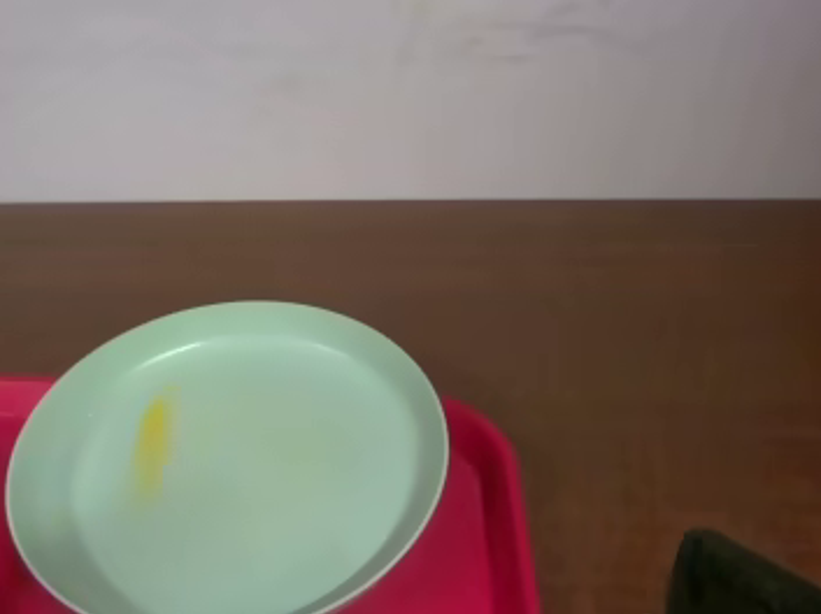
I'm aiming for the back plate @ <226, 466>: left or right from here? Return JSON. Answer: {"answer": "left"}
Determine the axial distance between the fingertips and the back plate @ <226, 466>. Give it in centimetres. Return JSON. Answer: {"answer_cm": 20.6}
